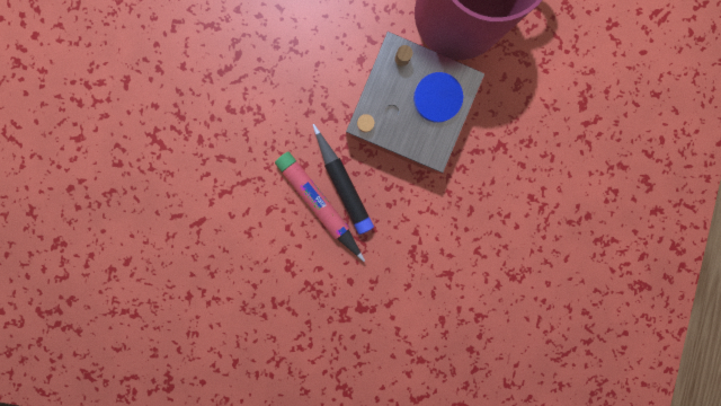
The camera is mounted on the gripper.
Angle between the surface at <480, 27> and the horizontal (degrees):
90
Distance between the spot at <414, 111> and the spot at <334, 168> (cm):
9
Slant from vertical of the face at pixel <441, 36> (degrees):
0
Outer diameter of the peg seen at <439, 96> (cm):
4
